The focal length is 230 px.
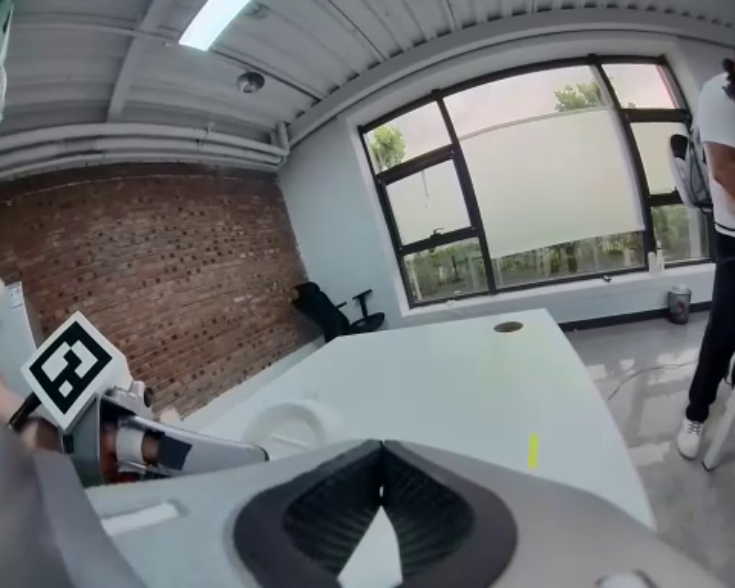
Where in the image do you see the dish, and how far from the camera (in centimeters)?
[265,427], 16.9 centimeters

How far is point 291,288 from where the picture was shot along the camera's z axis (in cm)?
261.7

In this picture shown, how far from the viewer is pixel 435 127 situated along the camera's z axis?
2042 mm

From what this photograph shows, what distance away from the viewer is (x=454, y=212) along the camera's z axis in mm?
2165

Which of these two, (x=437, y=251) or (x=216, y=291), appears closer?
(x=216, y=291)

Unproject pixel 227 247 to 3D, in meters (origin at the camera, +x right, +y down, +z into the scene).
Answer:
(-1.329, -0.473, 2.047)

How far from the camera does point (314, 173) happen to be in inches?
98.89

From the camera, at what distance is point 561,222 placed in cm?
170.0

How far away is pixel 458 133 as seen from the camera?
6.414 ft

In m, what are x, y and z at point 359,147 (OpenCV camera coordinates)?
(-0.103, -1.564, 2.315)

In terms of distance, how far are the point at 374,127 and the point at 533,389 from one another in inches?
112.06

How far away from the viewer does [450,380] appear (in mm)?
305

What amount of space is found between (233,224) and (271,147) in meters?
0.87

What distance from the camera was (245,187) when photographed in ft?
7.61

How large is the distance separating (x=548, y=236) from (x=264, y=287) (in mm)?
2815

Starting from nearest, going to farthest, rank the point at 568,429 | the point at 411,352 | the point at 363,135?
the point at 568,429
the point at 411,352
the point at 363,135

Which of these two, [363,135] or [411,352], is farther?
[363,135]

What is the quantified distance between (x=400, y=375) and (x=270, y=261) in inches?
94.95
